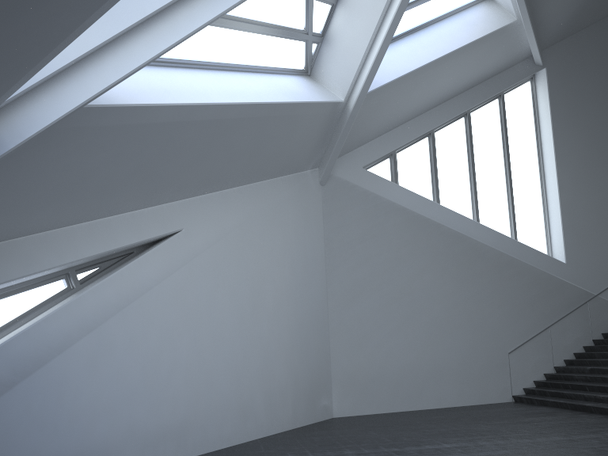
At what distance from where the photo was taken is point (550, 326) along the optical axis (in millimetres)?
19354

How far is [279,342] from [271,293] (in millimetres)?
1017

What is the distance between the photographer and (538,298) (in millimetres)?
19365

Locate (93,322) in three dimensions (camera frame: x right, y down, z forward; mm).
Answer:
(-2788, 1251, 9242)

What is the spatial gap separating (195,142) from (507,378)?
11575 millimetres

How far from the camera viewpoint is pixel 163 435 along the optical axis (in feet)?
33.8

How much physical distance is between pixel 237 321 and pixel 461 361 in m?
7.68

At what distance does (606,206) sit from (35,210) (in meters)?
17.5

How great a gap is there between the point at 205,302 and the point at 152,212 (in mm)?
1794

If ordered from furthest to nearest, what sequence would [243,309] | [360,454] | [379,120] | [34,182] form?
[379,120] → [243,309] → [360,454] → [34,182]

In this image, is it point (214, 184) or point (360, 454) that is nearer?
point (360, 454)

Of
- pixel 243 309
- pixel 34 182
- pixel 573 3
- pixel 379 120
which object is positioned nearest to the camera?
pixel 34 182

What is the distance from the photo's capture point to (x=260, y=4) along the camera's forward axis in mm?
12155

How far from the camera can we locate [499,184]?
66.6 ft

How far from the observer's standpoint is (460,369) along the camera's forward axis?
17920 millimetres

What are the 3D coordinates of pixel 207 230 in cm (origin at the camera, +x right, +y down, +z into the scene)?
(-169, 5, 1224)

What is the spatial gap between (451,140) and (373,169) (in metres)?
2.78

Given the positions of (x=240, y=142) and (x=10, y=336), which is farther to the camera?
(x=240, y=142)

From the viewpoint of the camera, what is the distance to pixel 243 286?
13069 mm

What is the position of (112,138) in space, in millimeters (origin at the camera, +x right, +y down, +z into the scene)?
(-2449, -1134, 8995)

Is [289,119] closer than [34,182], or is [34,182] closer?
[34,182]

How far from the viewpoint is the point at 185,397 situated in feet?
35.9

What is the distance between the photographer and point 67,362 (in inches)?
343
